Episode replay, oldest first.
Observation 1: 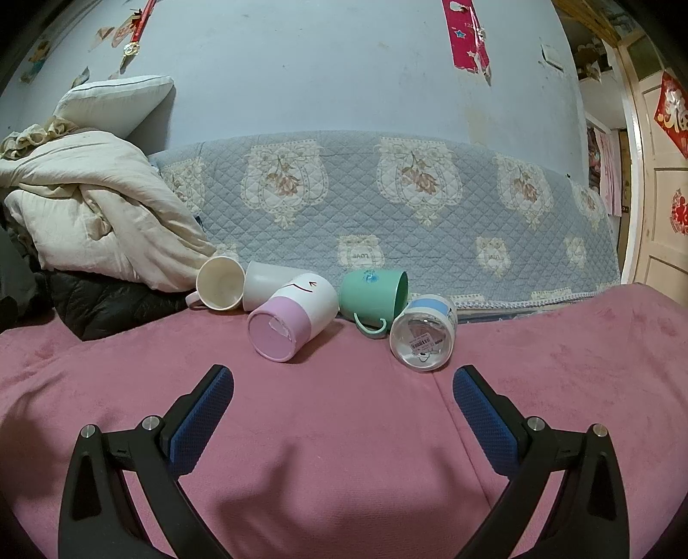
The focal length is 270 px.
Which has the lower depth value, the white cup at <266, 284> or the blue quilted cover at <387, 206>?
The white cup
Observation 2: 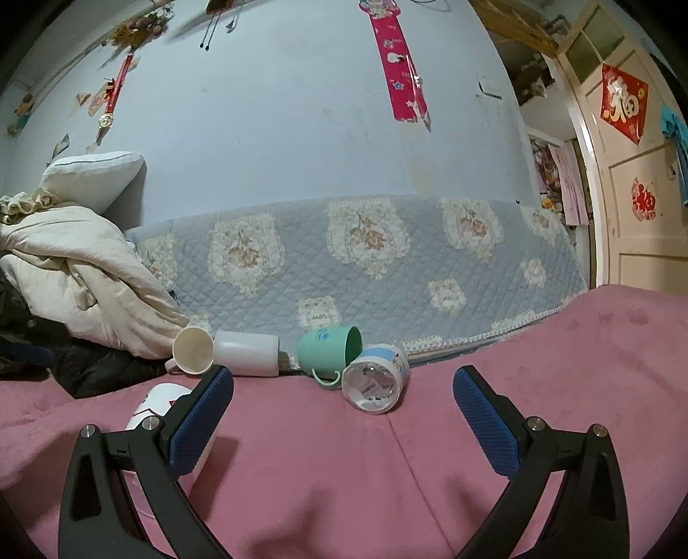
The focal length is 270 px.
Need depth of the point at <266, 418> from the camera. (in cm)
About 28.7cm
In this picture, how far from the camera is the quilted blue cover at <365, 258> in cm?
About 58.6cm
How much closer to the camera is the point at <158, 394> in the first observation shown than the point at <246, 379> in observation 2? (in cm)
21.6cm
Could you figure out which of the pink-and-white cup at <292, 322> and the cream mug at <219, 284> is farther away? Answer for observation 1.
The cream mug
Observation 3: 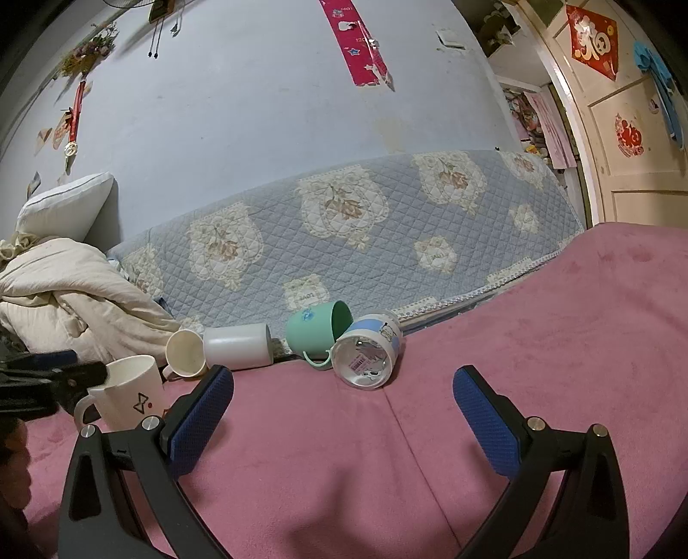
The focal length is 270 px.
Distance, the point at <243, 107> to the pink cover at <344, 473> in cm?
About 84.2cm
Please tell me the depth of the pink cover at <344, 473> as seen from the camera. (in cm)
About 17.9cm
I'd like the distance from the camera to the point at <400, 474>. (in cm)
About 17.0cm
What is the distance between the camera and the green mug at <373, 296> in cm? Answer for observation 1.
About 36.2cm
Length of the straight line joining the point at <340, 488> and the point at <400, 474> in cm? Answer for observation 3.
About 4.9cm
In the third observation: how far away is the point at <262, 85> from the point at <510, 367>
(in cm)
About 87.0cm
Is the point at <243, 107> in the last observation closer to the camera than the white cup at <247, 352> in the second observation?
No
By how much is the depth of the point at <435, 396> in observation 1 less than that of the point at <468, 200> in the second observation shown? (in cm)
37.6cm
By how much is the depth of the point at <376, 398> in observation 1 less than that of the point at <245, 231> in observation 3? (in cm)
31.4cm
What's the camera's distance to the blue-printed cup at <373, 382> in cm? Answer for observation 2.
About 33.0cm
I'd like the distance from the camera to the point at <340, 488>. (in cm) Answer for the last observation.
About 16.1cm
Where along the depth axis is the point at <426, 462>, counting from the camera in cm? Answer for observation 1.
About 16.8cm
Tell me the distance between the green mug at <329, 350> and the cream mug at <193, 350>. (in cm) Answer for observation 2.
About 23.7cm
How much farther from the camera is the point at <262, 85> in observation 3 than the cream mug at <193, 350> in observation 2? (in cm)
18.6cm
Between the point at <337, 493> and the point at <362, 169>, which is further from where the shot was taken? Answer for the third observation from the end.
The point at <362, 169>
